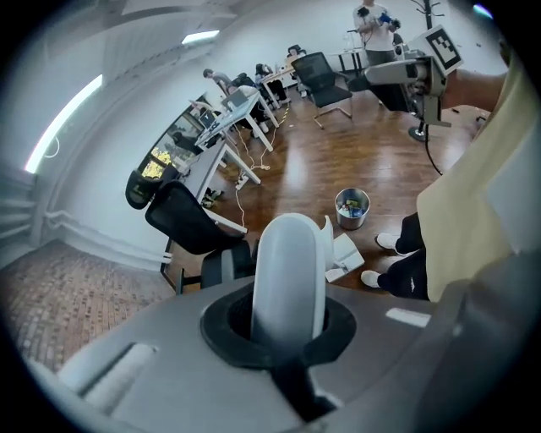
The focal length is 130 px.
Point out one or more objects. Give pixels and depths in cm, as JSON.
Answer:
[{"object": "small metal trash can", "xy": [352, 208], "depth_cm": 99.2}]

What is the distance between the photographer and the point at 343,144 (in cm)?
133.0

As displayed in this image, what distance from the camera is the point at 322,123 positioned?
5.387 feet

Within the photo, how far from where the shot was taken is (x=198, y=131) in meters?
3.126

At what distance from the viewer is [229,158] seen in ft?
8.309

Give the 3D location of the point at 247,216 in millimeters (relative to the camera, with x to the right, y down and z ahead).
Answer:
(-321, 52, 1595)

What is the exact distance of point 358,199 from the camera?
2.943 ft

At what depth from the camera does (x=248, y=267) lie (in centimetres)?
66.5

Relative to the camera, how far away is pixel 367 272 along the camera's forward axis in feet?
2.501

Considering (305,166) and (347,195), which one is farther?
(305,166)

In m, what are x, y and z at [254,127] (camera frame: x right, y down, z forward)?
(-0.241, -1.157, 1.545)

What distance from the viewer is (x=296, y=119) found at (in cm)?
199.8

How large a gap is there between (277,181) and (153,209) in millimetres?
1309

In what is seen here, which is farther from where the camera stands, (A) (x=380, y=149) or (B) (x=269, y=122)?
(B) (x=269, y=122)

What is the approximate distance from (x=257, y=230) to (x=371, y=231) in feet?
3.689

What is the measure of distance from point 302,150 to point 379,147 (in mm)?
952

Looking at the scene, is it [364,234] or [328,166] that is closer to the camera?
[364,234]

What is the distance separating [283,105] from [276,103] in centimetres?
18.6
